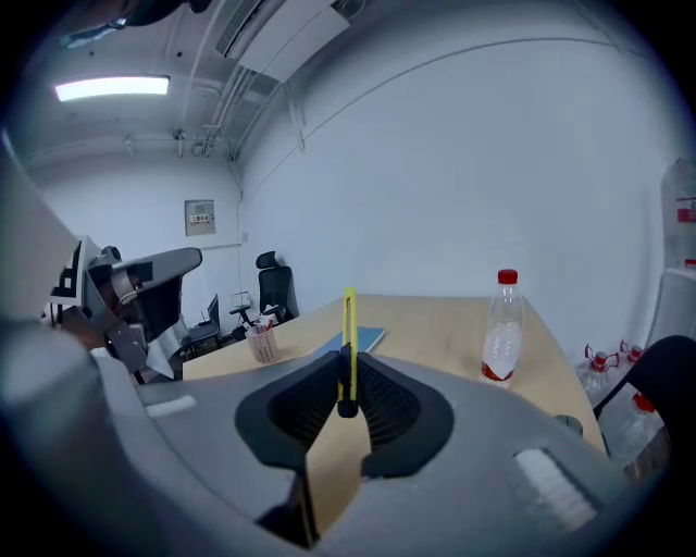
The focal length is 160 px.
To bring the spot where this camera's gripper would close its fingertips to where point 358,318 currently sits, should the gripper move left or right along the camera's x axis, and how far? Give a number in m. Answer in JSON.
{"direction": "right", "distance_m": 0.044}

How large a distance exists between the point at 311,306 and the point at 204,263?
6.101 feet

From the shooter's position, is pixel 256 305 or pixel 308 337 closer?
pixel 308 337

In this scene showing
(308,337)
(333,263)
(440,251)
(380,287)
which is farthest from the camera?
(333,263)

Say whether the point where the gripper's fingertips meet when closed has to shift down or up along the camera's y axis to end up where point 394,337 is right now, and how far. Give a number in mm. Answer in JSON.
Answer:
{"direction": "down", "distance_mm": 148}

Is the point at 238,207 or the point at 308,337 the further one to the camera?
the point at 238,207

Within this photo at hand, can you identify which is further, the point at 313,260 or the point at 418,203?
the point at 313,260

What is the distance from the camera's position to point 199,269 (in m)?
1.88

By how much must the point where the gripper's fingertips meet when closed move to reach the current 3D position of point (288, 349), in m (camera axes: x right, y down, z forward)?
(-0.194, 0.196, 0.389)

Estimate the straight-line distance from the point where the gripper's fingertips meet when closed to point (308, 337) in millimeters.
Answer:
516

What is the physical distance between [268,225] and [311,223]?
0.80 m

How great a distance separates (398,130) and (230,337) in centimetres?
312.3

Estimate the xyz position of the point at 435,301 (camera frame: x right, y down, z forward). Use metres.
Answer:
(0.407, 0.132, 0.725)

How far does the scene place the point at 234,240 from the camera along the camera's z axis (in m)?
2.23

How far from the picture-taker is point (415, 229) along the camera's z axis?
0.80 m

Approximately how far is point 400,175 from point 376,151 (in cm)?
22.7

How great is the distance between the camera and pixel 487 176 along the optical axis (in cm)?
53.1

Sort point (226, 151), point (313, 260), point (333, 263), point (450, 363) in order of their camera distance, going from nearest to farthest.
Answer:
point (450, 363)
point (333, 263)
point (313, 260)
point (226, 151)

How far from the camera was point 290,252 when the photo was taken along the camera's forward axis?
1535mm

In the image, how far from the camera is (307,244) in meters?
1.36

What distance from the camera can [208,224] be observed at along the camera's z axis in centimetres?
192.9

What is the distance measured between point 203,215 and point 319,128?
81.98 inches

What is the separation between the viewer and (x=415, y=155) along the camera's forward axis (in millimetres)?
703

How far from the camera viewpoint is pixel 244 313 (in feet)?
5.15

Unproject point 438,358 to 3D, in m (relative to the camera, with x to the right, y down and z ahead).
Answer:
(0.219, 0.207, 0.350)

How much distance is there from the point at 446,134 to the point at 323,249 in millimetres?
1061

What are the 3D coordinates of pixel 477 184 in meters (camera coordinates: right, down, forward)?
(0.568, -0.398, 0.567)
